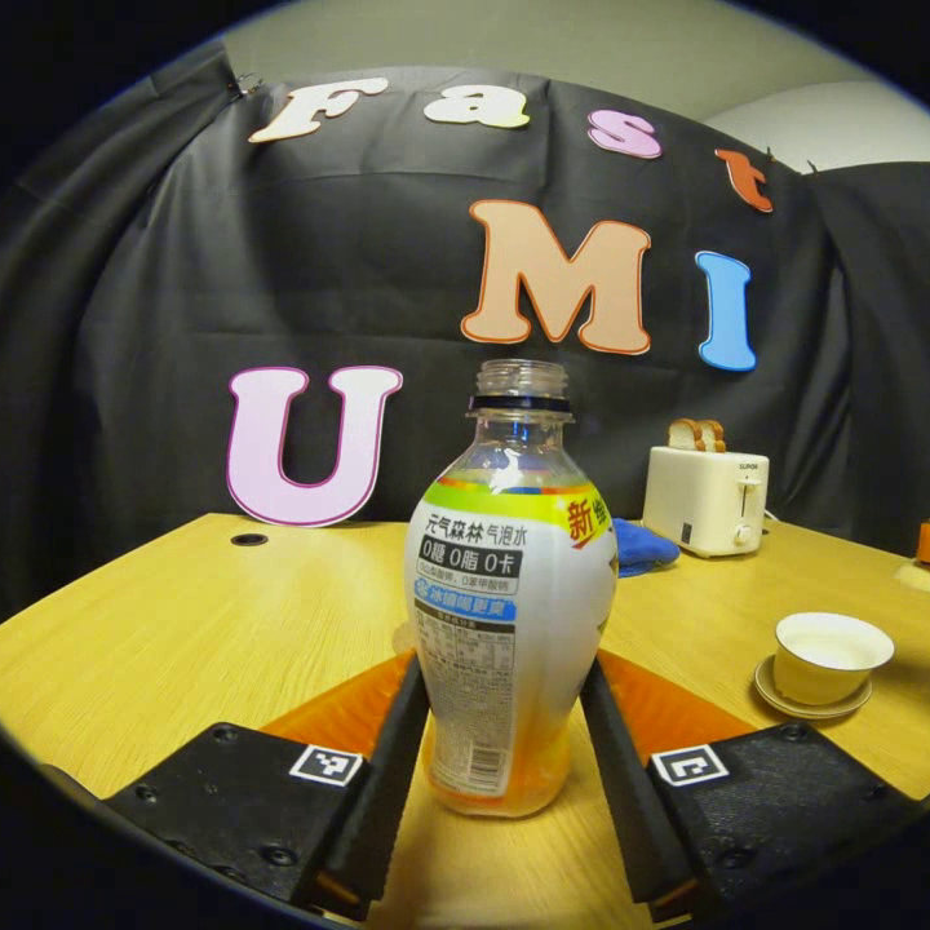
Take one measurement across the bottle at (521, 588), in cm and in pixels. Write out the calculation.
Actual size: about 5.6 cm
Endpoints: (406, 588), (614, 588)
Size in pixels = 614 - 406 = 208 px
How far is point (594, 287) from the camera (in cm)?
62.4
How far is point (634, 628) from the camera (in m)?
0.31
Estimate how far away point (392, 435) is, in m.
0.63
